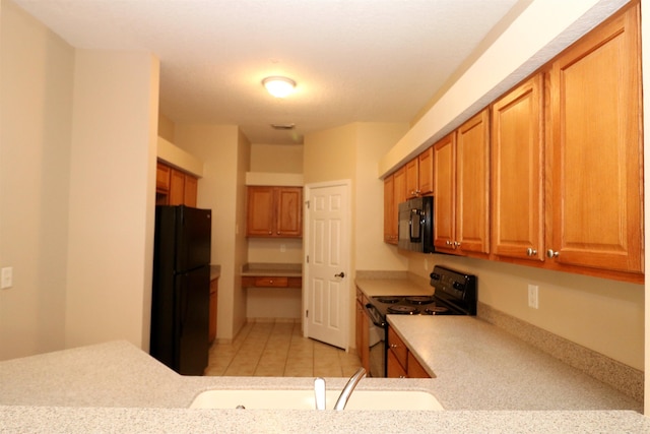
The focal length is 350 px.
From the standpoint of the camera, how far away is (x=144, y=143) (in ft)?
8.29

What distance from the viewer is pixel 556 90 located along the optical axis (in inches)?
51.1

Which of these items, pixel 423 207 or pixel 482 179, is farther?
pixel 423 207

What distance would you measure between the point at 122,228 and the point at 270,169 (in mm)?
3231

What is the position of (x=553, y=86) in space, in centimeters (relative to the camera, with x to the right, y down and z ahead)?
(85, -48, 132)

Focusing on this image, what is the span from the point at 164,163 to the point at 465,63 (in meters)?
2.79

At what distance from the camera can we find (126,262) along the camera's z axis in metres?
2.49

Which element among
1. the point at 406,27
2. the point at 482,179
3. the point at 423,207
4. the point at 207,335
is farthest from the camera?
the point at 207,335

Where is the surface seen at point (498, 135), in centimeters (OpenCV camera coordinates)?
(84, -39, 171)

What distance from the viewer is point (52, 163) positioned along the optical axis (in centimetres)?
229

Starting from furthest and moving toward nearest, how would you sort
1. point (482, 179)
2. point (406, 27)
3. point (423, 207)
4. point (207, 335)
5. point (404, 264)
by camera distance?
point (404, 264)
point (207, 335)
point (423, 207)
point (406, 27)
point (482, 179)

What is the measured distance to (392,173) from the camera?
3.73 m

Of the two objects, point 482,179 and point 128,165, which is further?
point 128,165

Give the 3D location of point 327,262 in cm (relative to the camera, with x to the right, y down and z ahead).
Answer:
(3, 57, 439)

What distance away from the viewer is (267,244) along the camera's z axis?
5.41 m

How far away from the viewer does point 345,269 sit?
4.15 meters

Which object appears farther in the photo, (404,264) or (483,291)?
(404,264)

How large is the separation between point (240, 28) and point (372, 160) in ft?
7.37

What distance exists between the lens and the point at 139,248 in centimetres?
250

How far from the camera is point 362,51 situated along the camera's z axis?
2.52 meters

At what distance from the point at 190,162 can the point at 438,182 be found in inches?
110

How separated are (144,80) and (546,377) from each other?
2.95 m

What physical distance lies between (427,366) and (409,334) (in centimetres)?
44
